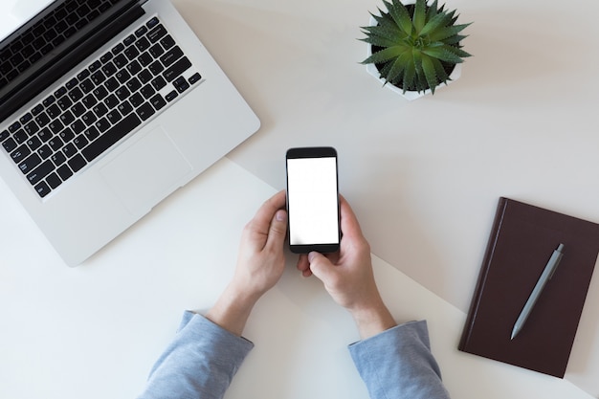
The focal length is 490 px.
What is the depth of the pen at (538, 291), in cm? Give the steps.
Edge pixels: (563, 244), (511, 340)
Actual span across the view ≈ 17.2 cm
Span in the image = √((563 − 511)² + (340 − 244)²) = 109 px
Distance = focal length × actual span ÷ span in the image = 490 × 17.2 ÷ 109 = 77.3 cm
